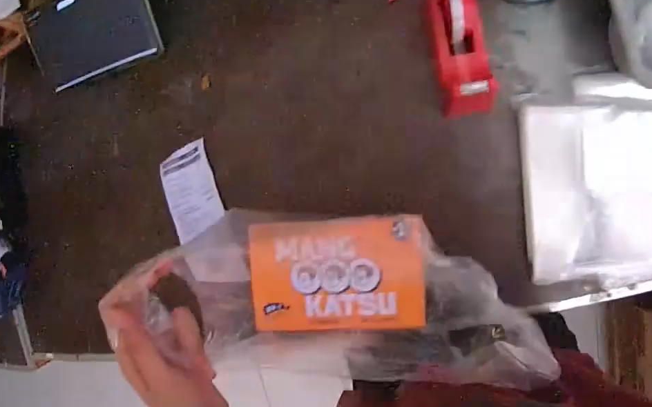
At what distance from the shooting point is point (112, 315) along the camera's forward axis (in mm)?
233

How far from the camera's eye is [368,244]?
40.9 cm

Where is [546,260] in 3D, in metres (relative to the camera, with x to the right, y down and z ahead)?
(0.269, 0.071, 0.467)

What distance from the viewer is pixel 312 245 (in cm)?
42.2

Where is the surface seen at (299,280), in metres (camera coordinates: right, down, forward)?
(-0.028, 0.075, 0.421)

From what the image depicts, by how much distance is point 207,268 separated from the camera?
567mm

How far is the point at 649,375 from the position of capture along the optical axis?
1003mm

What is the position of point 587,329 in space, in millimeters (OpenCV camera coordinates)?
(918, 458, 1258)

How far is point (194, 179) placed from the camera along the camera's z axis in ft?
1.872

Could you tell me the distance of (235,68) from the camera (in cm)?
58.6

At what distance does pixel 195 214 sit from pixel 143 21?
0.937ft

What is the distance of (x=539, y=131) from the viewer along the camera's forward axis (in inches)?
18.19

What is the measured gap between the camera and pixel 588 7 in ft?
1.523
